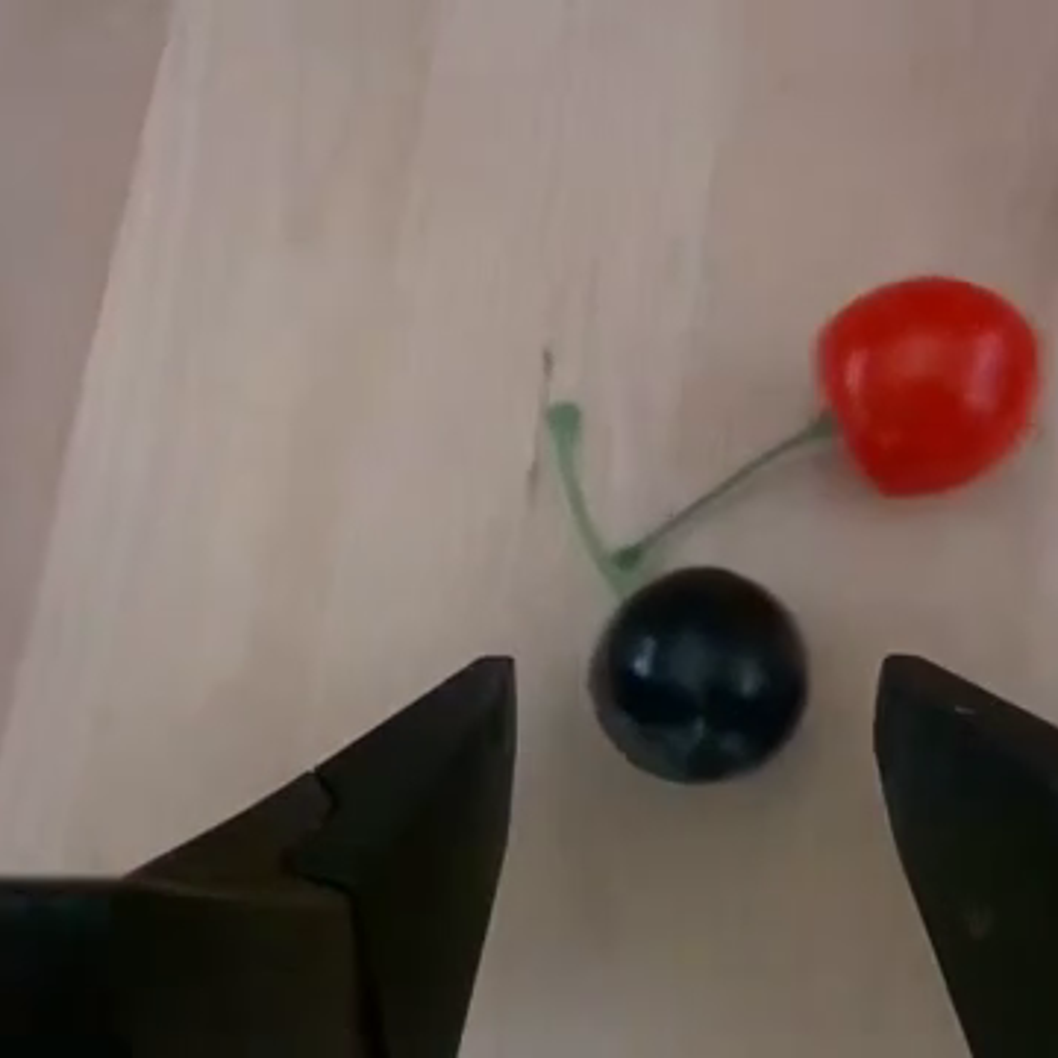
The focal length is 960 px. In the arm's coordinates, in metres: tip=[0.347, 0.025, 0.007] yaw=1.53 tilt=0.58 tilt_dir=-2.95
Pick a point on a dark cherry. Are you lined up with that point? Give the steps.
Dark cherry: at (700, 659)
Where the gripper would land: (675, 705)
Gap right in the image ≈ 0.003 m
Gap up in the image ≈ 0.005 m
Image right, in the arm's axes = (cos(yaw), sin(yaw)) = (cos(1.53), sin(1.53)) = (0.041, 0.999)
Image up, in the arm's axes = (-sin(yaw), cos(yaw)) = (-0.999, 0.041)
Move = gap right × image right + gap up × image up = 0.003 × (0.041, 0.999) + 0.005 × (-0.999, 0.041) = (-0.005, 0.003) m
Target = tip + move = (0.347, 0.025) + (-0.005, 0.003) = (0.342, 0.028) m
Length of the move = √((-0.005)² + 0.003²) = 0.006 m
Lined up (within 0.02 m)? 0.006 < 0.02, so yes
